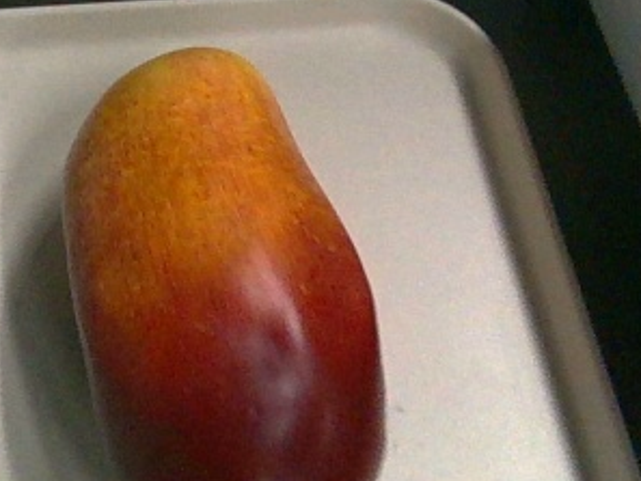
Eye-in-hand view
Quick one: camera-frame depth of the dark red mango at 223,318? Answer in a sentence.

I'd estimate 6.0 inches.

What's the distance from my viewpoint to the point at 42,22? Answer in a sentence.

That's 9.5 inches.

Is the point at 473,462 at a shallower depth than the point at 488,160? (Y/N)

Y

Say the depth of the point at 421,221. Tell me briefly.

Maybe 9.1 inches.

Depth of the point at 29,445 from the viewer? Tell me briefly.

Approximately 7.6 inches.

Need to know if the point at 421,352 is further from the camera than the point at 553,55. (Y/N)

N

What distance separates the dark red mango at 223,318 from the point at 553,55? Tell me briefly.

About 6.3 inches, straight-line.

